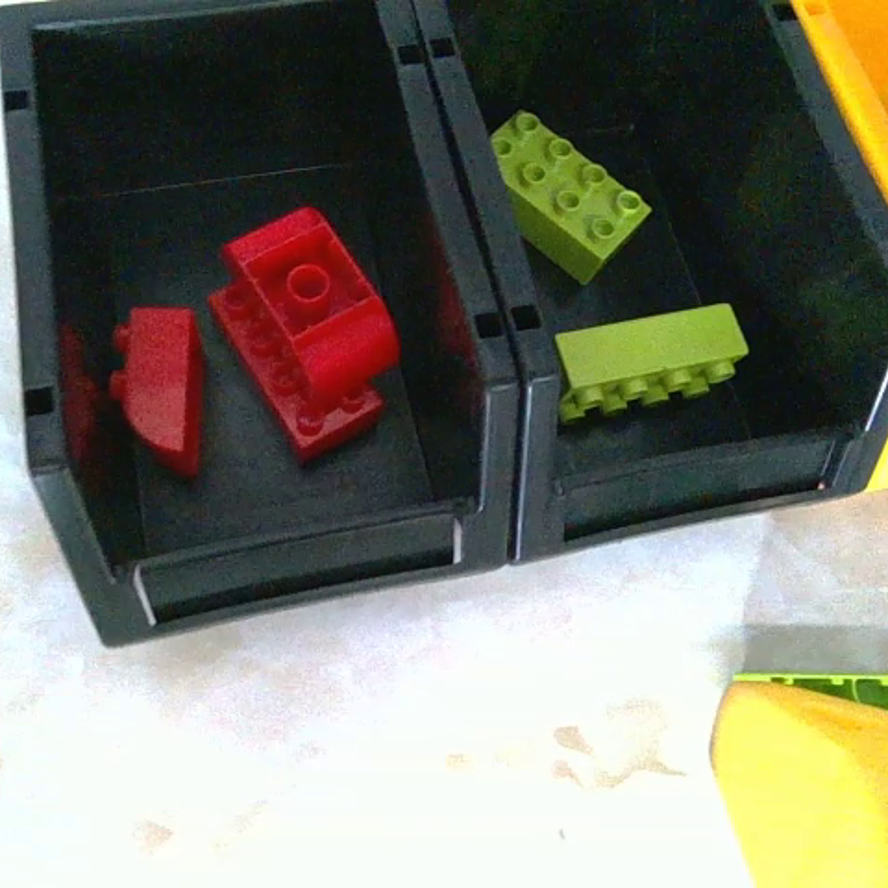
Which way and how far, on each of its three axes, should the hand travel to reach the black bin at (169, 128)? Left 2.5 inches / up 2.4 inches / forward 8.1 inches.
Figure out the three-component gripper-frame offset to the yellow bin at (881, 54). Right 8.0 inches / up 3.4 inches / forward 9.7 inches.
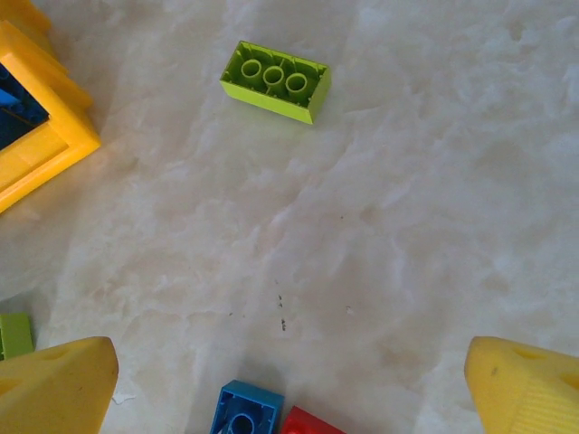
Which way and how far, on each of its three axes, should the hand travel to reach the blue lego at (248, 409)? Left 0.9 inches / down 3.9 inches / forward 2.3 inches.
